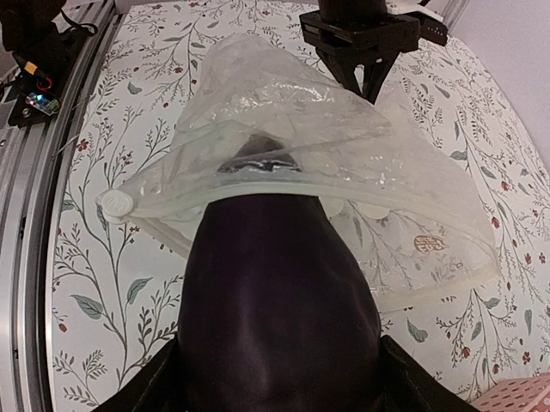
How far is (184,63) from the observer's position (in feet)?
1.066

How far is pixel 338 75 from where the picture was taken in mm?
235

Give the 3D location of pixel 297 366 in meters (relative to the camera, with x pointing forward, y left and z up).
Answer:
(0.066, -0.005, -0.041)

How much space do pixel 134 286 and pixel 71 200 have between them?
0.107 meters

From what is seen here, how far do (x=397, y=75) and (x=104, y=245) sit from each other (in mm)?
427

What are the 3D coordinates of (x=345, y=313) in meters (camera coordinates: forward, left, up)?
(0.077, -0.019, -0.031)

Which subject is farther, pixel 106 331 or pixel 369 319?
pixel 106 331

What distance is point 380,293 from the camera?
0.773ft

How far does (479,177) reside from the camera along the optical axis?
0.319 meters

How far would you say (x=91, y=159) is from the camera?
0.250 m

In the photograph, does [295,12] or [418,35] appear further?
[295,12]

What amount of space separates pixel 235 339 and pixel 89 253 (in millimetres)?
206

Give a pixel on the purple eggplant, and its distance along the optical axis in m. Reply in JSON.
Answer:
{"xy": [275, 292], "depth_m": 0.076}

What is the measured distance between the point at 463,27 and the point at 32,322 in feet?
2.908

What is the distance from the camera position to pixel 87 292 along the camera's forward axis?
0.650 feet

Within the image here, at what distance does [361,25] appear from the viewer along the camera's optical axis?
7.20 inches

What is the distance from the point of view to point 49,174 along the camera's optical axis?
239 mm

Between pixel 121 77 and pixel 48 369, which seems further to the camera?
pixel 121 77
